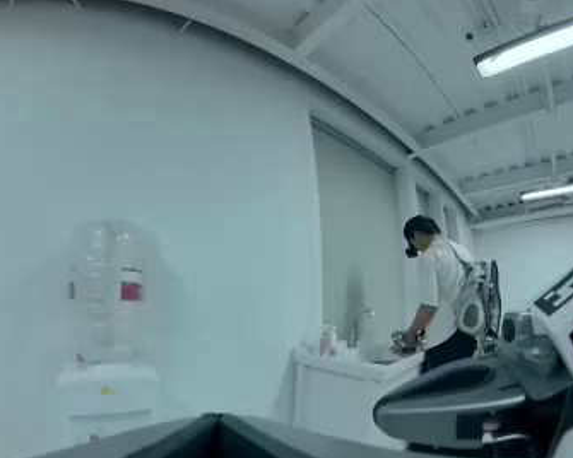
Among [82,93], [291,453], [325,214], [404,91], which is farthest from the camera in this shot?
[404,91]

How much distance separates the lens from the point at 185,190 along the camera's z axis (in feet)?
3.76

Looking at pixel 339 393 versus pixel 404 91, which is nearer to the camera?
pixel 339 393

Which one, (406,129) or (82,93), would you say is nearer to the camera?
(82,93)

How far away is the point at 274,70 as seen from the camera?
1.90 m

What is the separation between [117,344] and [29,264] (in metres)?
0.48

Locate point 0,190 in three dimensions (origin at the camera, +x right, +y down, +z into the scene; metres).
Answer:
(-1.036, -0.220, 0.612)

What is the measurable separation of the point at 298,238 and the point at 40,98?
1508mm

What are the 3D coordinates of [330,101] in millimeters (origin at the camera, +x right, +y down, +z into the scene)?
(416, -1113, 2304)

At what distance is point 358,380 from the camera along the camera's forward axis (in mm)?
1050

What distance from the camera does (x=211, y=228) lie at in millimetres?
1182

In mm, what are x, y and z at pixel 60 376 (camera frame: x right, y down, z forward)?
(-603, 389, 445)

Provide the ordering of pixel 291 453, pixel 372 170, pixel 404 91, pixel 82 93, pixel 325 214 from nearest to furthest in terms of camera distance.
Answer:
pixel 291 453, pixel 82 93, pixel 325 214, pixel 404 91, pixel 372 170

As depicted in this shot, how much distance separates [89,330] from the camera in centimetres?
54.6

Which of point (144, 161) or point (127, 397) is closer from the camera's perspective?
point (127, 397)

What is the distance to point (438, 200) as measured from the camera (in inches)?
150.68

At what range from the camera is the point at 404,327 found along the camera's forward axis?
8.734ft

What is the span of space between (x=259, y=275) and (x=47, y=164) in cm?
109.6

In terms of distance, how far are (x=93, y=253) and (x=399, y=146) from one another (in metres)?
3.30

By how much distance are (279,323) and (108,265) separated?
0.93 metres

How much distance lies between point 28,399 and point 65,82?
1396 mm

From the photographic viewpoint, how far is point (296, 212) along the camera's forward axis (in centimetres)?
159.9

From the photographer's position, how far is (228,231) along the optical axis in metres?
1.24
